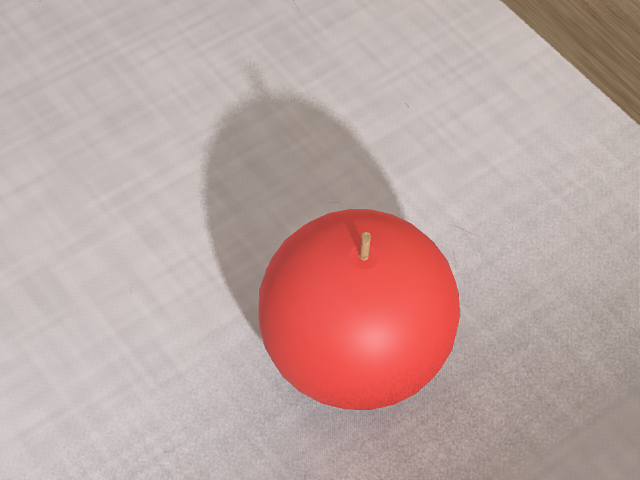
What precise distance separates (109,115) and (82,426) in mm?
121

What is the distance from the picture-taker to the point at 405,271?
1.348 ft

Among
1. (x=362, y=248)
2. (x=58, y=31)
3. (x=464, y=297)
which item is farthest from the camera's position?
(x=58, y=31)

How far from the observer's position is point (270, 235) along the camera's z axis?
1.580 ft

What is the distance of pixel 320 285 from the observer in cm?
40.8

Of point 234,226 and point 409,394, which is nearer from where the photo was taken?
point 409,394

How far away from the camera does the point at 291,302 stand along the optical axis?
412 millimetres

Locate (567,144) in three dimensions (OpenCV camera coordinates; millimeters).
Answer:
(86, -33, 508)

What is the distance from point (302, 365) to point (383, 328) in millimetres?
26

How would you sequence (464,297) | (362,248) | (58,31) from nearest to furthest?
1. (362,248)
2. (464,297)
3. (58,31)

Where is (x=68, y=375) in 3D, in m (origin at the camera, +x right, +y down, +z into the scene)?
(-0.077, 0.042, 0.449)

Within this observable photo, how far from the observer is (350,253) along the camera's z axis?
16.21 inches

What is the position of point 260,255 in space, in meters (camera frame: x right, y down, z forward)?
(-0.019, 0.005, 0.477)

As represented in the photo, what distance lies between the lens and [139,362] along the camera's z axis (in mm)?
452

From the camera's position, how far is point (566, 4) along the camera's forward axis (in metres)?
0.844

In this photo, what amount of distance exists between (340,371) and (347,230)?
0.133ft

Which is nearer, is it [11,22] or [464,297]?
[464,297]

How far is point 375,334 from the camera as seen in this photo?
405 mm

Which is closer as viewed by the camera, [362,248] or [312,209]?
[362,248]

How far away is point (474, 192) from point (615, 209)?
0.048 metres

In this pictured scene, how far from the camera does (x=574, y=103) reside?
20.44 inches

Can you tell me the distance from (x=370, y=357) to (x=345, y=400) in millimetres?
19
